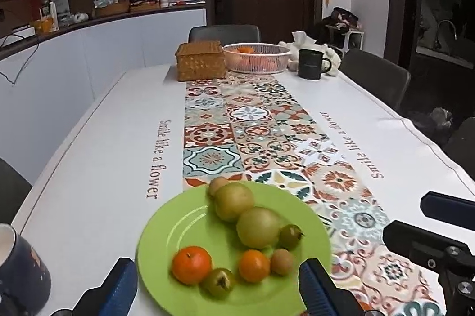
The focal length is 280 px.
Prompt: Ignore everything else; how wide is the orange at (x=192, y=265)?
A: 0.4 centimeters
B: 1.9 centimeters
C: 0.9 centimeters
D: 4.2 centimeters
Response: D: 4.2 centimeters

Prompt: Check which of the orange at (x=192, y=265) and the green plate at (x=187, y=221) is farther from the camera.
A: the green plate
B: the orange
Response: A: the green plate

